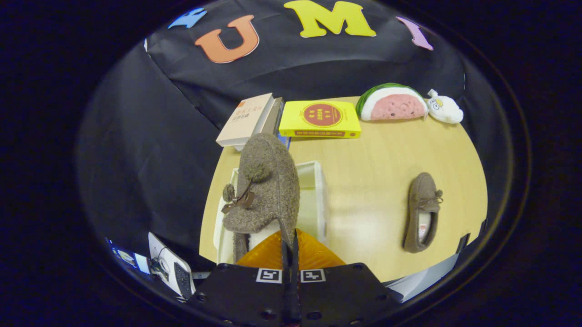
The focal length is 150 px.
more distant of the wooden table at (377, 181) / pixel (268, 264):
the wooden table at (377, 181)
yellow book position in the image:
(320, 119)
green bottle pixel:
not in view
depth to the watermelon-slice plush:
0.37 m
